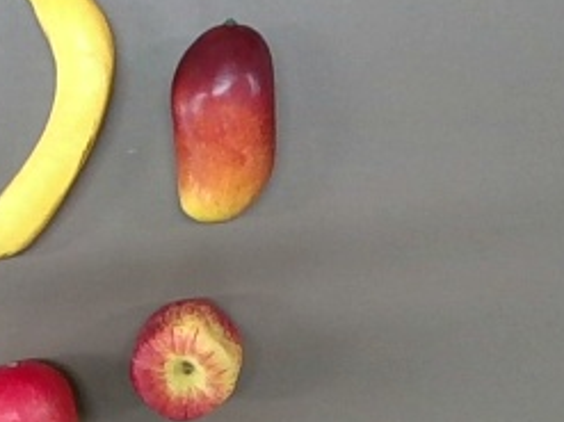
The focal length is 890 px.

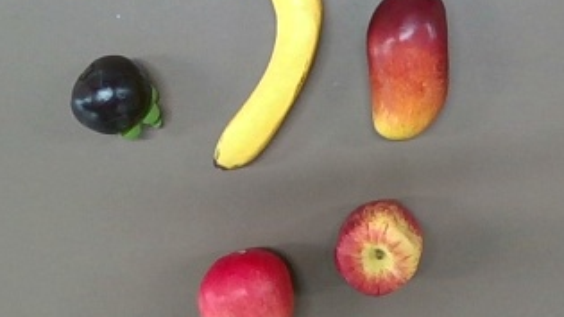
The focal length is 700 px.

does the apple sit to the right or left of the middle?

right

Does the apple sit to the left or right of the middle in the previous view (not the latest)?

left

